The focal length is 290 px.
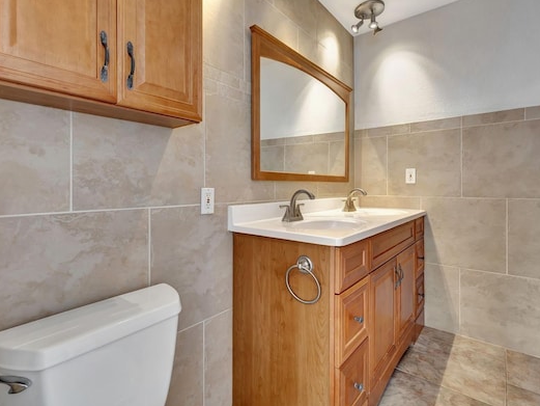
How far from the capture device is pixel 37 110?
0.79 meters

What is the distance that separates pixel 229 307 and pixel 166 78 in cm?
103

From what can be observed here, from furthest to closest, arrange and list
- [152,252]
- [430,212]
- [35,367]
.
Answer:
[430,212] > [152,252] > [35,367]

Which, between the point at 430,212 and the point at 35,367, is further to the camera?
the point at 430,212

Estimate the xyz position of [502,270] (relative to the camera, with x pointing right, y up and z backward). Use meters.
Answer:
(1.53, -0.45, -2.00)

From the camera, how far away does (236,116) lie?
1.41 meters

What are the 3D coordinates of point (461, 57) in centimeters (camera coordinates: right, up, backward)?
(135, 103, -211)

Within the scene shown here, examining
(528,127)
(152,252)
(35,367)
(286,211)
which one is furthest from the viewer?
(528,127)

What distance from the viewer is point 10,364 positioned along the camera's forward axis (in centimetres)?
64

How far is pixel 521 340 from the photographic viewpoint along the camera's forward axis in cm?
195

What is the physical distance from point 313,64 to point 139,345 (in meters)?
1.82

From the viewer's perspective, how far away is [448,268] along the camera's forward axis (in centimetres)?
220

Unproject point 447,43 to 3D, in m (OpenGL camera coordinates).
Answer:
(1.28, 1.16, -2.16)

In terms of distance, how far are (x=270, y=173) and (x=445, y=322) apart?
5.81 ft

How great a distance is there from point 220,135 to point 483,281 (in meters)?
2.03

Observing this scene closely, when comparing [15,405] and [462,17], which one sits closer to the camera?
[15,405]

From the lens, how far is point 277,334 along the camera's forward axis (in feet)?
4.10

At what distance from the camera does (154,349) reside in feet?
2.90

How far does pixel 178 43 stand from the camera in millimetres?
895

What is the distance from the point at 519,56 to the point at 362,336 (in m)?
2.04

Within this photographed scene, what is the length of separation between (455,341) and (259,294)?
164 cm

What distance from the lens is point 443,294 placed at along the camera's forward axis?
2213 millimetres
